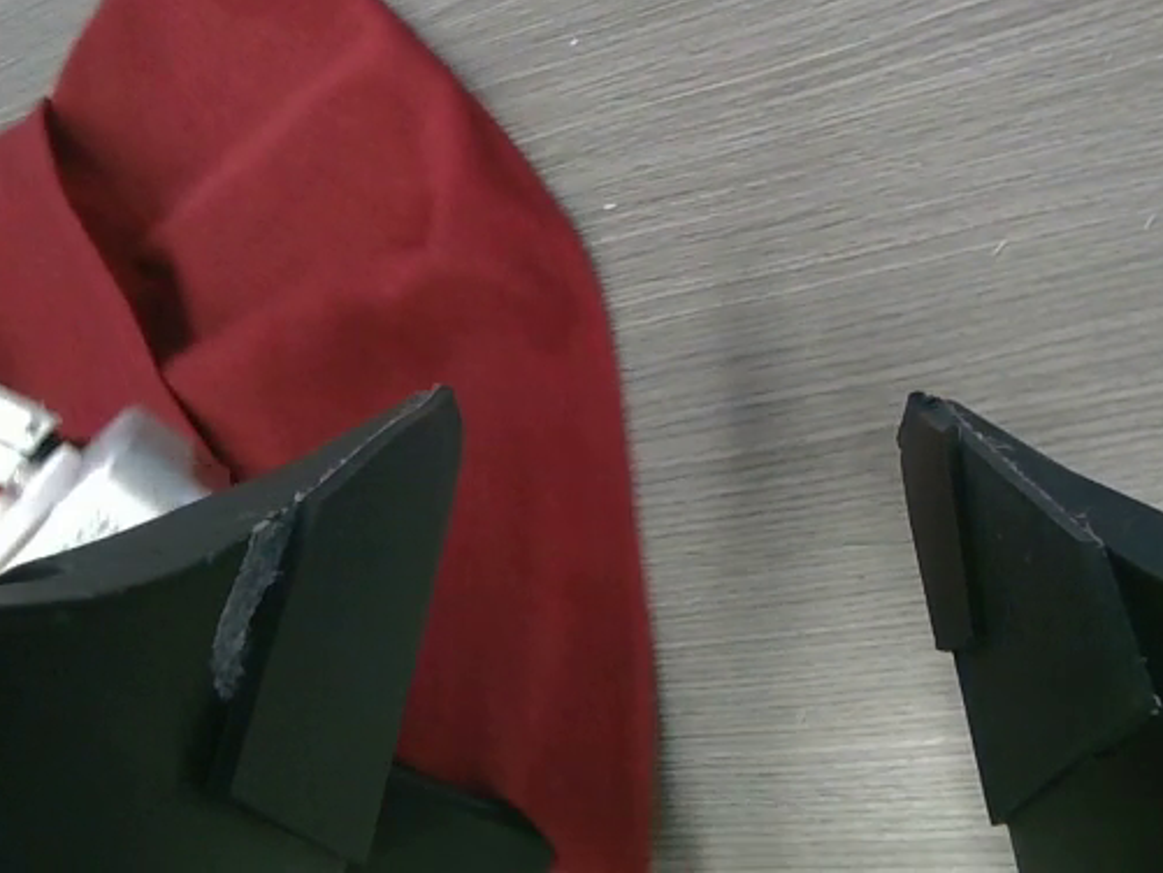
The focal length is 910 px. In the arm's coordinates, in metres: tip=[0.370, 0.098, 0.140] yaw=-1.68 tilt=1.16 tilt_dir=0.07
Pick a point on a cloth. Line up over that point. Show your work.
Cloth: at (258, 228)
Spot straight below the gripper: (845, 477)
Gap right in the picture ≈ -0.225 m
Gap up in the picture ≈ 0.098 m
Picture right, in the arm's axes = (cos(yaw), sin(yaw)) = (cos(-1.68), sin(-1.68)) = (-0.109, -0.994)
Picture up, in the arm's axes = (-sin(yaw), cos(yaw)) = (0.994, -0.109)
Move = gap right · picture right + gap up · picture up = -0.225 · (-0.109, -0.994) + 0.098 · (0.994, -0.109) = (0.122, 0.213) m
Target = tip + move = (0.370, 0.098) + (0.122, 0.213) = (0.492, 0.311) m
Length of the move = √(0.122² + 0.213²) = 0.245 m
Lined up before the move (within 0.02 m)? 0.245 ≥ 0.02, so no
